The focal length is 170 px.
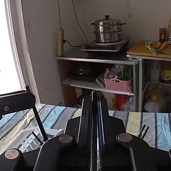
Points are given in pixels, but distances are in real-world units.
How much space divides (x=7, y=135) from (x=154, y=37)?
1.256m

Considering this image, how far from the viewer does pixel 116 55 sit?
116.4 centimetres

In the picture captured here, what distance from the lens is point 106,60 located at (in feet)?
3.682

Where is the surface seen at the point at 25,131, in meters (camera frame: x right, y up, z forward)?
(-0.189, -0.151, 0.515)

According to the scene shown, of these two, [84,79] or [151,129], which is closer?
[151,129]

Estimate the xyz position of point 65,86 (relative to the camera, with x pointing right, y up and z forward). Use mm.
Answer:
(-171, -15, 1492)

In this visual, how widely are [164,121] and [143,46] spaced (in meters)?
0.778

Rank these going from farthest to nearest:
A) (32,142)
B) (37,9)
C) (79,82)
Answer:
(79,82) > (37,9) > (32,142)

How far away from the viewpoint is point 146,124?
50.4cm

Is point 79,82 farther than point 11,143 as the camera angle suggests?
Yes

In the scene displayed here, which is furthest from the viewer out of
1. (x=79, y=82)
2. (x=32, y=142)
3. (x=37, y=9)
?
(x=79, y=82)

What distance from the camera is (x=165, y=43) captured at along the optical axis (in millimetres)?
1118

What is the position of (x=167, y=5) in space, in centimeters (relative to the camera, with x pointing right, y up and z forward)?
(64.4, 60.7, 113.5)

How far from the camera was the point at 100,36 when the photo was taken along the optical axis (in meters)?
1.226

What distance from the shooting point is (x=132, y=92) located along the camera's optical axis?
1167mm

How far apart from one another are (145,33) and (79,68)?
628mm

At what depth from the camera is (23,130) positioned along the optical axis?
1.707ft

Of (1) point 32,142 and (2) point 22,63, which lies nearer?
(1) point 32,142

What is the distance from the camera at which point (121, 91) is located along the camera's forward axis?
119.8cm

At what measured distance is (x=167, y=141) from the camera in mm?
422

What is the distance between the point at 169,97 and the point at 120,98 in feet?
1.352

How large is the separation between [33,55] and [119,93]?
0.669 meters

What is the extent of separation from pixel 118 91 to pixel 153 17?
656mm
